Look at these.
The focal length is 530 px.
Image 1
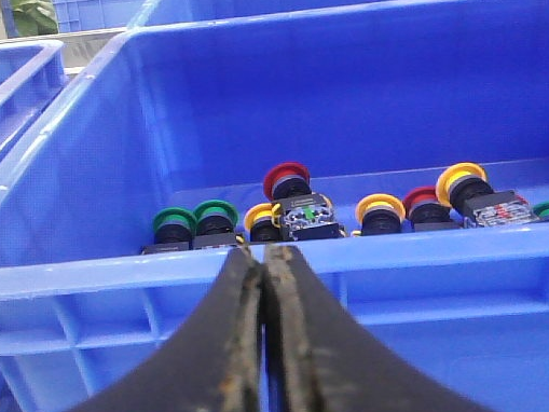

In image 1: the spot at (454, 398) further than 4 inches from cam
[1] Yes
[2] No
[2]
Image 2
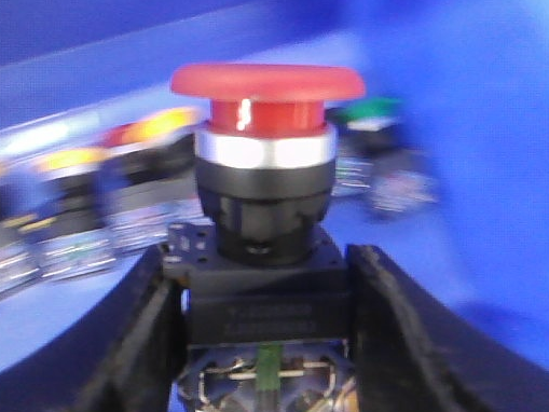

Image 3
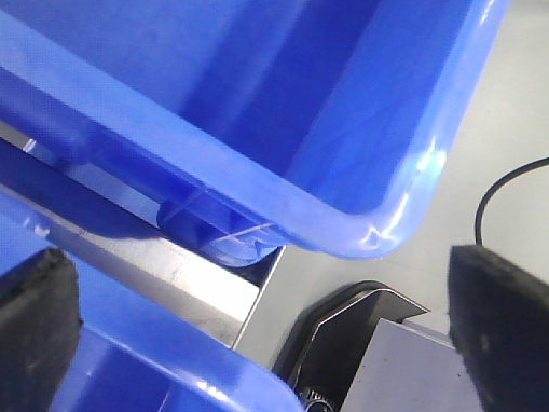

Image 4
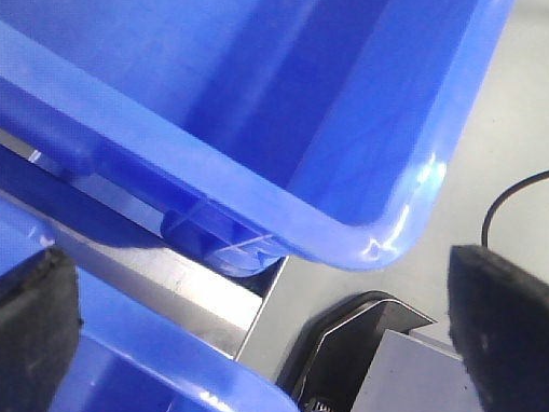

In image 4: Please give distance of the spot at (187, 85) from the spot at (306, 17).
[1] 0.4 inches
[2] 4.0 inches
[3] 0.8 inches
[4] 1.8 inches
[2]
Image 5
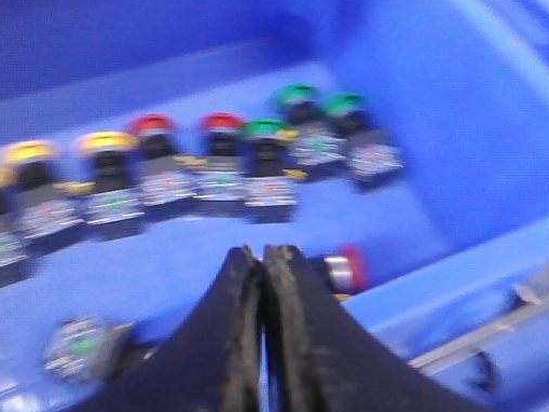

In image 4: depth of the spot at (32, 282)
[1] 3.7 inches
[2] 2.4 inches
[1]
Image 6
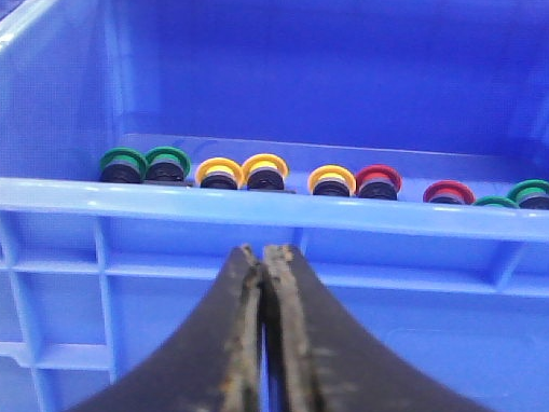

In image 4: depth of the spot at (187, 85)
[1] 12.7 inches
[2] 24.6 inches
[1]
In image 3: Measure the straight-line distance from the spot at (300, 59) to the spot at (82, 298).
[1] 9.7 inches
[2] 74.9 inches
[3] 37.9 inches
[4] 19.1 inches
[1]
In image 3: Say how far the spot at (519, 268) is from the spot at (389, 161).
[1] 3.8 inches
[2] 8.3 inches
[1]
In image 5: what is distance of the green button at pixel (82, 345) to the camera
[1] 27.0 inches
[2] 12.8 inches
[2]
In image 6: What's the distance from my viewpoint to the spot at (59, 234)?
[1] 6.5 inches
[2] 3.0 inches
[1]
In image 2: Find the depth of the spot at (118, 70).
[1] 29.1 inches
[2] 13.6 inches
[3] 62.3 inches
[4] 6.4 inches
[2]
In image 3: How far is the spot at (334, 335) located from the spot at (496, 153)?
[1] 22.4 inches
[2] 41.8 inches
[1]
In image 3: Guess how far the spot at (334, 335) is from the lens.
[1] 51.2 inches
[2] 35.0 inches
[2]
